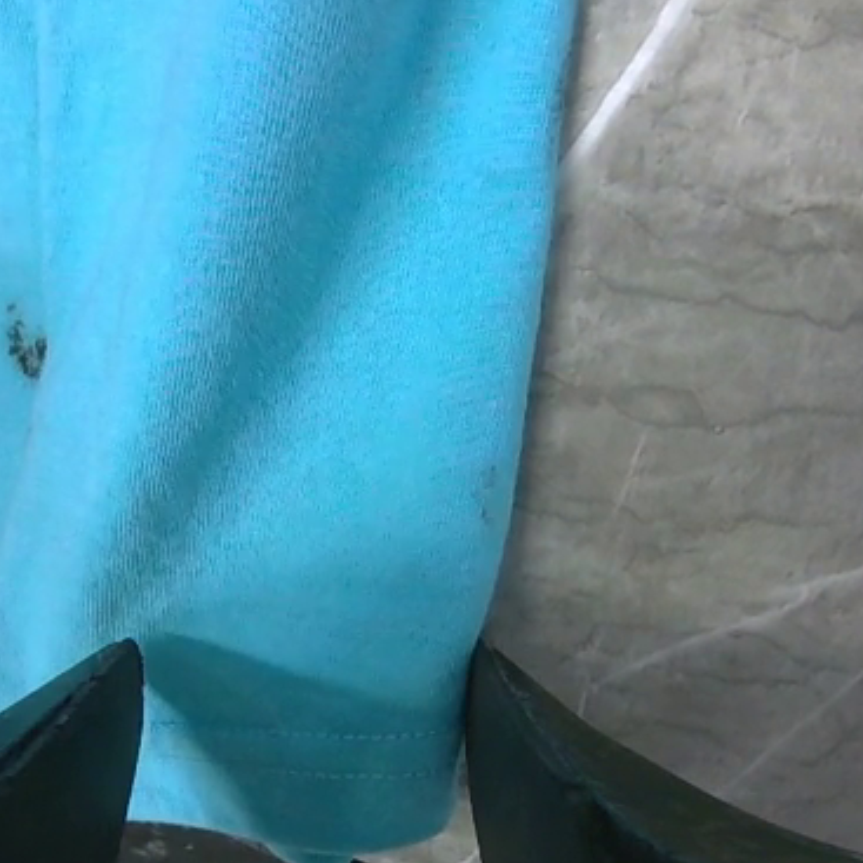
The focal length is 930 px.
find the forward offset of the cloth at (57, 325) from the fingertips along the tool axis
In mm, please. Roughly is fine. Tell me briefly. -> 42 millimetres more.
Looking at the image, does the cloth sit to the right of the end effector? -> no
